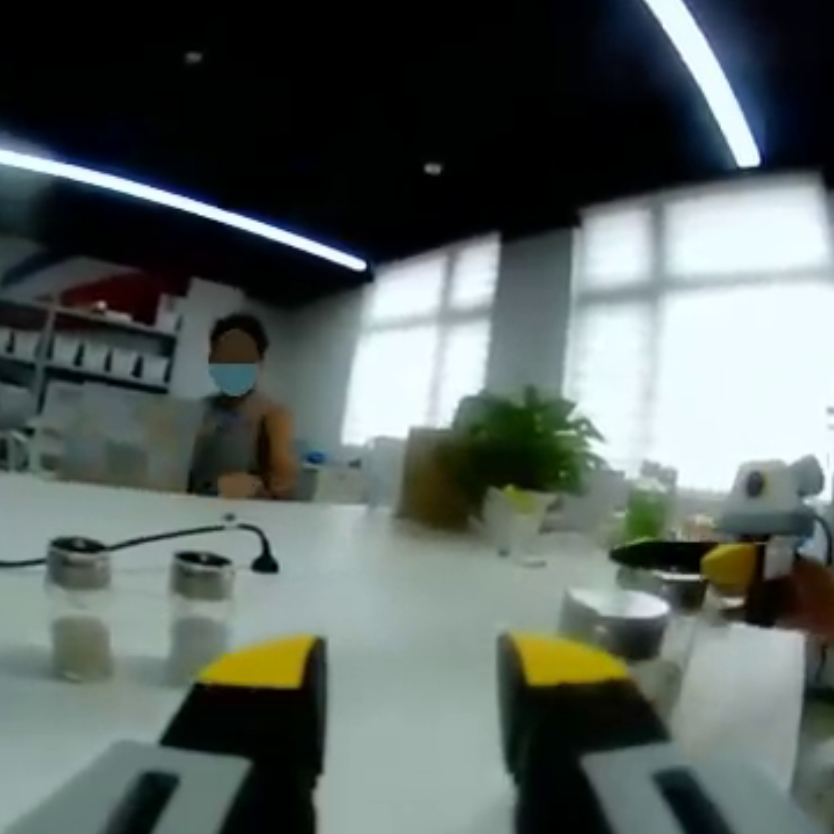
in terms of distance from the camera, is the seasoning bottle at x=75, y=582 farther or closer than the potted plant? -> closer
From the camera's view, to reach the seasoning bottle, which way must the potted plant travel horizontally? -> left
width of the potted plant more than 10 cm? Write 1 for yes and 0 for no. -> 1
